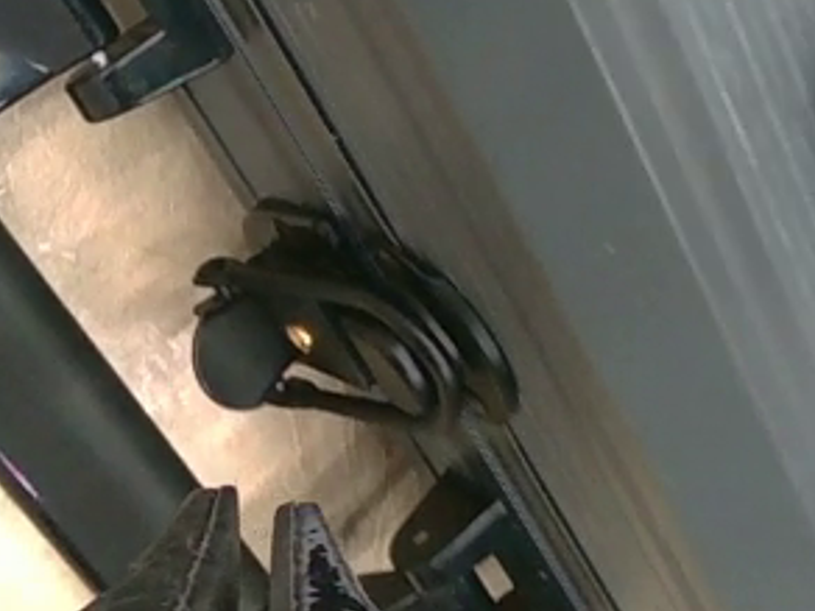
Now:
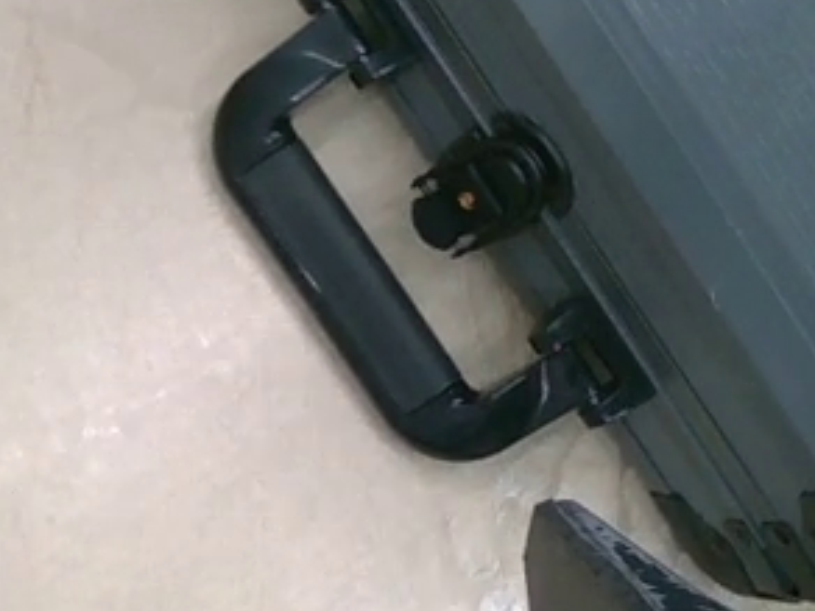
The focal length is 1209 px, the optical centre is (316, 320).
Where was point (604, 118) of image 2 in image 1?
[620, 362]
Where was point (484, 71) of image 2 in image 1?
[358, 152]
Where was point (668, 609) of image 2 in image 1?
on the gripper
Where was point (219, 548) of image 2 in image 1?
out of view
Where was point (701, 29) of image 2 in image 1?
out of view
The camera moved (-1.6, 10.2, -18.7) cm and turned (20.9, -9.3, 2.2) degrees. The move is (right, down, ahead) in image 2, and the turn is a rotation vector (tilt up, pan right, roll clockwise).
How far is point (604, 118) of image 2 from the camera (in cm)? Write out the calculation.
Same point in image 1: (620, 362)
Lens distortion: small
Without the rotation = (620, 362) rotated by (-20.9, 9.3, -2.2) degrees = (890, 830)
Shift in y = 830 - 118 = 712 px
Pixels from centre = 830 - 320 = 510 px
Depth = (focal length * move down - pixels from centre * move ahead) / shift = (1209 * 10.2 - 510 * (-18.7)) / 712 = (12331.8 - (-9537)) / 712 = 21868.8 / 712 = 30.7 cm
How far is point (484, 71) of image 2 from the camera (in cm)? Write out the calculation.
Same point in image 1: (358, 152)
Lens distortion: small
Without the rotation = (358, 152) rotated by (-20.9, 9.3, -2.2) degrees = (564, 595)
Shift in y = 595 - 71 = 524 px
Pixels from centre = 595 - 320 = 275 px
Depth = (focal length * move down - pixels from centre * move ahead) / shift = (1209 * 10.2 - 275 * (-18.7)) / 524 = (12331.8 - (-5142.5)) / 524 = 17474.3 / 524 = 33.3 cm
